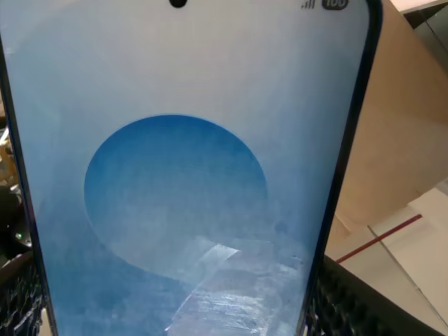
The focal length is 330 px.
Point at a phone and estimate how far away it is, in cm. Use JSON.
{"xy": [184, 77], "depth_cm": 6.8}
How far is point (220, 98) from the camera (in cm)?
6.9
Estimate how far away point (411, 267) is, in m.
2.372
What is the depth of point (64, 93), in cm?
7.0
